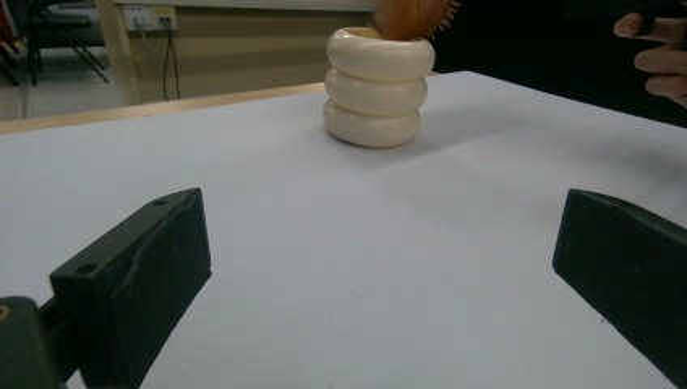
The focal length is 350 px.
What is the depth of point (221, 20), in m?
1.45
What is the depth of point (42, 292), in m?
0.17
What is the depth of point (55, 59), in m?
3.20
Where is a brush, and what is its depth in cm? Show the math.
Pixel: (407, 20)
Edge pixels: (373, 20), (451, 20)
Size in pixels = 451 - 373 = 78 px
Physical size: about 7.5 cm
Depth = focal length * physical size / size in pixels = 350 * 7.5 / 78 = 33.7 cm
